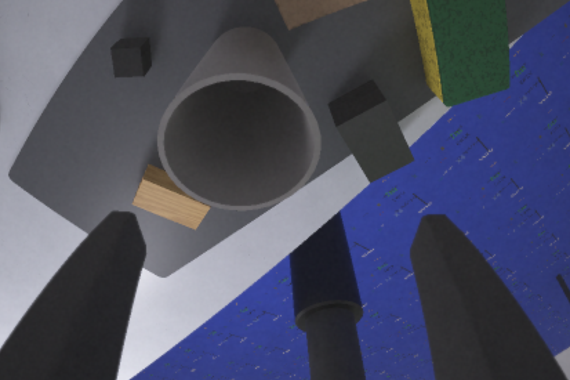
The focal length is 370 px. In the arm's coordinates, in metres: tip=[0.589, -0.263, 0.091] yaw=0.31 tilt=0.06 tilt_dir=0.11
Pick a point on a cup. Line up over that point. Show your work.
Cup: pixel (240, 126)
Where the gripper would land: (264, 39)
Error right in the picture ~ -0.017 m
Error up in the picture ~ -0.045 m
Picture right, in the arm's axes = (cos(yaw), sin(yaw)) = (cos(0.31), sin(0.31)) = (0.952, 0.305)
Picture up, in the arm's axes = (-sin(yaw), cos(yaw)) = (-0.305, 0.952)
Move = error right * picture right + error up * picture up = -0.017 * (0.952, 0.305) + (-0.045) * (-0.305, 0.952) = (-0.002, -0.048) m
New position = tip + move = (0.589, -0.263) + (-0.002, -0.048) = (0.587, -0.311) m
Length of the move = sqrt((-0.002)**2 + (-0.048)**2) = 0.048 m
Lined up already (within 0.02 m)? 0.048 >= 0.02, so no
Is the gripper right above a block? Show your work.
Block: pixel (131, 57)
Where the gripper would land: (264, 39)
Error right in the picture ~ -0.089 m
Error up in the picture ~ -0.002 m
Picture right, in the arm's axes = (cos(yaw), sin(yaw)) = (cos(0.31), sin(0.31)) = (0.952, 0.305)
Picture up, in the arm's axes = (-sin(yaw), cos(yaw)) = (-0.305, 0.952)
Move = error right * picture right + error up * picture up = -0.089 * (0.952, 0.305) + (-0.002) * (-0.305, 0.952) = (-0.084, -0.029) m
New position = tip + move = (0.589, -0.263) + (-0.084, -0.029) = (0.505, -0.292) m
Length of the move = sqrt((-0.084)**2 + (-0.029)**2) = 0.089 m
Lined up (within 0.02 m)? 0.089 >= 0.02, so no
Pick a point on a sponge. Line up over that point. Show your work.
Sponge: pixel (463, 33)
Where the gripper would land: (264, 39)
Error right in the picture ~ 0.126 m
Error up in the picture ~ 0.020 m
Picture right, in the arm's axes = (cos(yaw), sin(yaw)) = (cos(0.31), sin(0.31)) = (0.952, 0.305)
Picture up, in the arm's axes = (-sin(yaw), cos(yaw)) = (-0.305, 0.952)
Move = error right * picture right + error up * picture up = 0.126 * (0.952, 0.305) + 0.020 * (-0.305, 0.952) = (0.114, 0.057) m
New position = tip + move = (0.589, -0.263) + (0.114, 0.057) = (0.703, -0.206) m
Length of the move = sqrt(0.114**2 + 0.057**2) = 0.127 m
Lined up already (within 0.02 m)? 0.127 >= 0.02, so no
